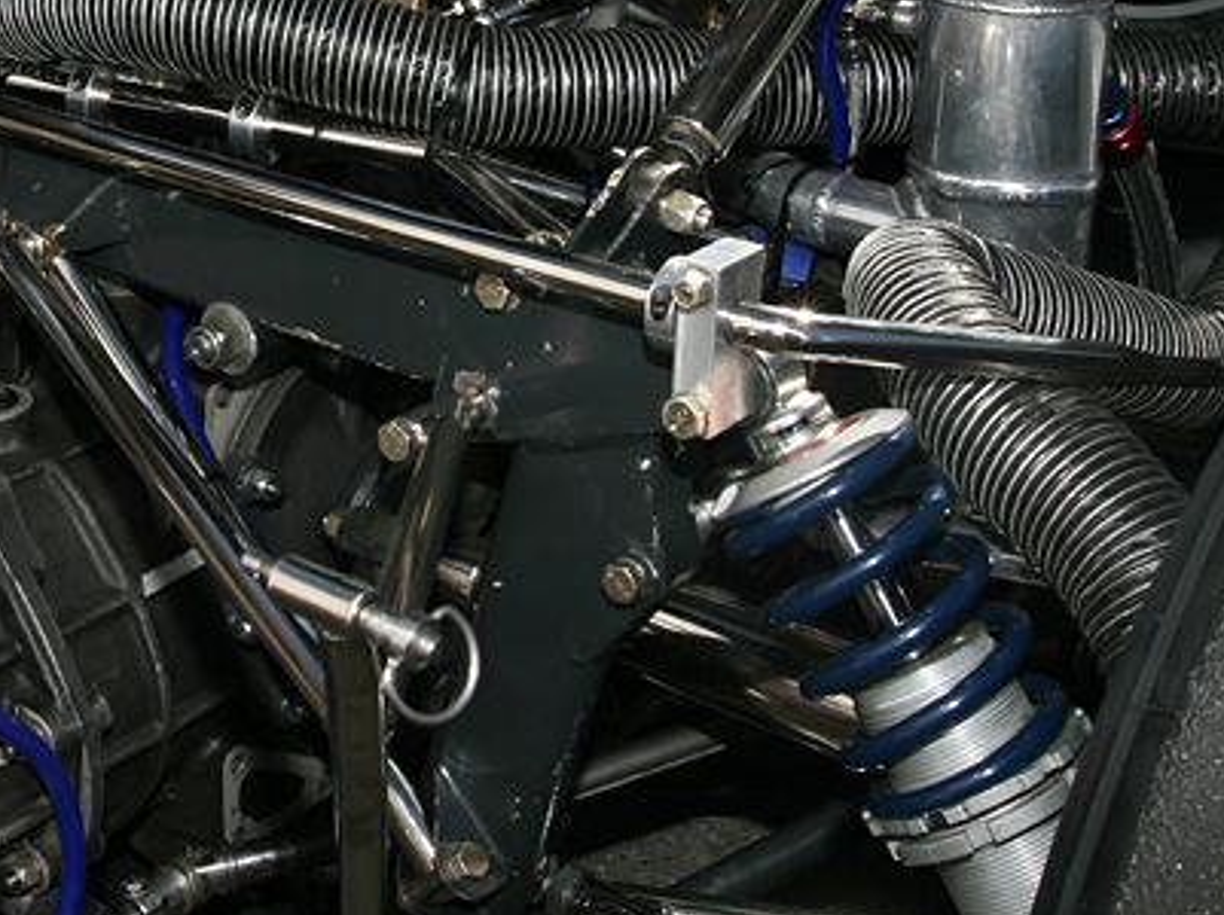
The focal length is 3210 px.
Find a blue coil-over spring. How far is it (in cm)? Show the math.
Pixel: (920, 623)
Opposite edges: (816, 437), (993, 788)
Size in pixels = sqrt((993 - 816)**2 + (788 - 437)**2) = 393 px
True size ~ 16.8 cm
Distance from the camera = focal length * true size / size in pixels = 3210 * 16.8 / 393 = 137.2 cm
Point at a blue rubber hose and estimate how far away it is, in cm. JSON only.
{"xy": [834, 19], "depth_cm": 165.3}
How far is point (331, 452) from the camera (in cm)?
170.7
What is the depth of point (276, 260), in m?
1.512
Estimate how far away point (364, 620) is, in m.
1.409
